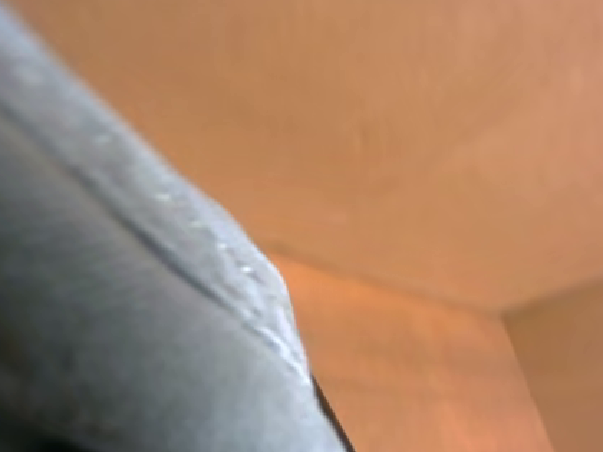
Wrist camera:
Looking at this photo, is the surface at [506, 365] or the surface at [264, 195] farther from where the picture was taken?
That's the surface at [506, 365].

Which sits closer to the camera, the surface at [389, 137] or the surface at [494, 317], in this frame?
the surface at [389, 137]

Measure the straight-line distance from the surface at [506, 365] to the surface at [389, 137].
Looks like 72.7 cm.

What's the range from the camera to the surface at [236, 204]?
Around 49.6 cm.

Of the surface at [346, 346] and the surface at [19, 5], which one is farther from the camera?
The farther one is the surface at [346, 346].

